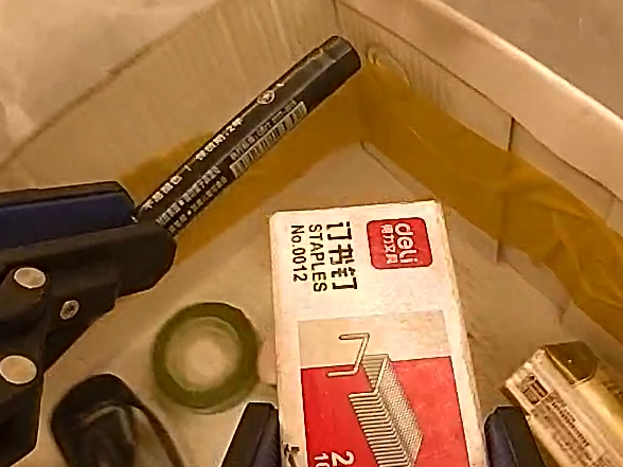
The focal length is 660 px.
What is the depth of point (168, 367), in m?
0.264
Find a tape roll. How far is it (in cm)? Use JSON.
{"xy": [206, 355], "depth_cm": 27.3}
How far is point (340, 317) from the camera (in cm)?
12.6
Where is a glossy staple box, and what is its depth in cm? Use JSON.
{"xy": [373, 342], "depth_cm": 12.4}
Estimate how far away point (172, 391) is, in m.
0.260
